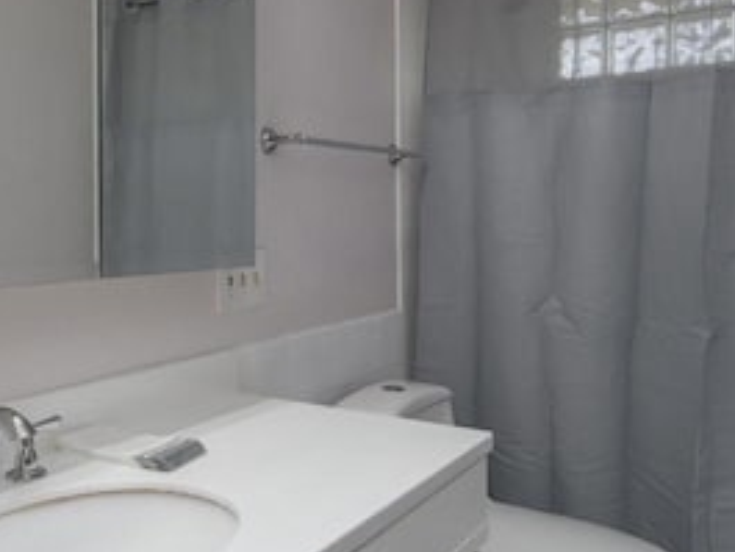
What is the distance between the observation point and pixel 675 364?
191 centimetres

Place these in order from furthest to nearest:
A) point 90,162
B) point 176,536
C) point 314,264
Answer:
point 314,264 > point 90,162 > point 176,536

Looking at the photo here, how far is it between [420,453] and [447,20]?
4.47 feet

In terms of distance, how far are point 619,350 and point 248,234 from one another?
991 millimetres

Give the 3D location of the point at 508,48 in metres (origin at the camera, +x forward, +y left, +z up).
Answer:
(2.07, -0.35, 0.60)

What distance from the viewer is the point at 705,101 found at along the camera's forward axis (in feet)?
6.02

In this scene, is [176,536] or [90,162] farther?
[90,162]

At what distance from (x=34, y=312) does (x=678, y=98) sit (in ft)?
4.87

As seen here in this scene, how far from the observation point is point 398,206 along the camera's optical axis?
85.3 inches

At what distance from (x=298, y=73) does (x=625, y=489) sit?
4.15 feet

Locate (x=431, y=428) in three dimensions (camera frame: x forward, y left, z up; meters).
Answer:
(1.29, -0.09, -0.24)

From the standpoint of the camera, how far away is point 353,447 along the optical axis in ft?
3.89

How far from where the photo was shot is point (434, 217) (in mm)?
2171

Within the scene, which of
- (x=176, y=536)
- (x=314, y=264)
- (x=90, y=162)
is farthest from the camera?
(x=314, y=264)

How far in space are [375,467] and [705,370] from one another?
106cm

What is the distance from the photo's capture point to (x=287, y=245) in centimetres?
167

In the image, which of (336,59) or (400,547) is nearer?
(400,547)

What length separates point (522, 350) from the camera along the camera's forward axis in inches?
82.3

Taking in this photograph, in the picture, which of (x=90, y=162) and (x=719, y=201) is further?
(x=719, y=201)

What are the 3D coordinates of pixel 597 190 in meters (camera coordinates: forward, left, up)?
(1.97, -0.54, 0.21)

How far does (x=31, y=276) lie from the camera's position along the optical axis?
1086 millimetres

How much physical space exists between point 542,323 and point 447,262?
29cm

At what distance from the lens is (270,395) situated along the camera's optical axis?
1596 mm
